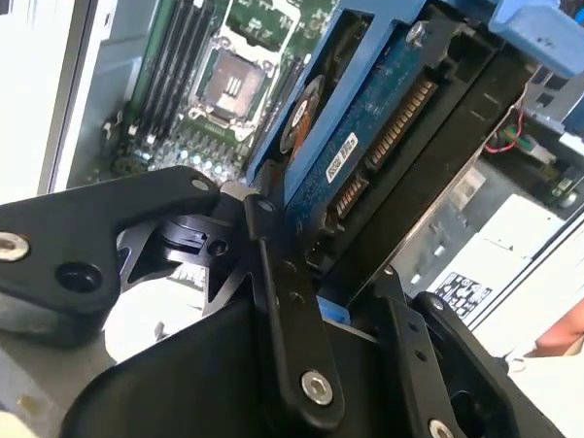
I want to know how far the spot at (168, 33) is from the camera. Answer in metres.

0.387 m.

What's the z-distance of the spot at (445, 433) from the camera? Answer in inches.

2.8 in.

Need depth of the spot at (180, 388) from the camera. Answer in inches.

2.5 in.

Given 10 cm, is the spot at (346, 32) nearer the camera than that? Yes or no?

No.

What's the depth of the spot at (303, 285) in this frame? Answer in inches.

3.5 in.

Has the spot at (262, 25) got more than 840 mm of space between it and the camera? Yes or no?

No.

